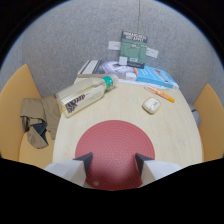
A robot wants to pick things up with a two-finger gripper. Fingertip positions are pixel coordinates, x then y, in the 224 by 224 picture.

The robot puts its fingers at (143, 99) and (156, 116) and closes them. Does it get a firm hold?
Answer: Yes

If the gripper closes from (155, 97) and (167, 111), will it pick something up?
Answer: No

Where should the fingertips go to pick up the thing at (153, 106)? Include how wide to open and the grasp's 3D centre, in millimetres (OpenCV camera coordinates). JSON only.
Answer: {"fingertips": [[143, 100], [159, 113]], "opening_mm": 67, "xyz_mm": [122, -18, 252]}

